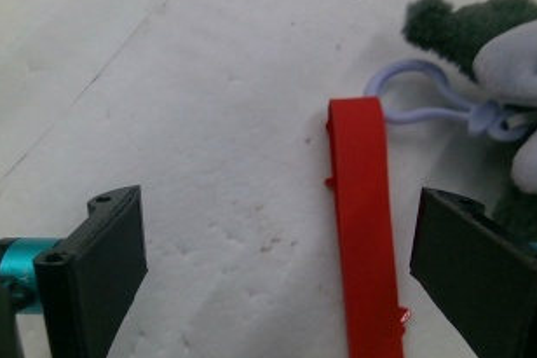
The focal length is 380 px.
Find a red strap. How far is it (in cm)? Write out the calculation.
Pixel: (365, 250)
Edges: (340, 252), (392, 246)
Apparent size = √((392 - 340)² + (252 - 246)²) = 52 px
Physical size ≈ 1.6 cm
Distance = focal length × physical size / apparent size = 380 × 1.6 / 52 = 11.7 cm
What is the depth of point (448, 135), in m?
0.14
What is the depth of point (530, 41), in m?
0.10
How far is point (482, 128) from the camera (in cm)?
11.7
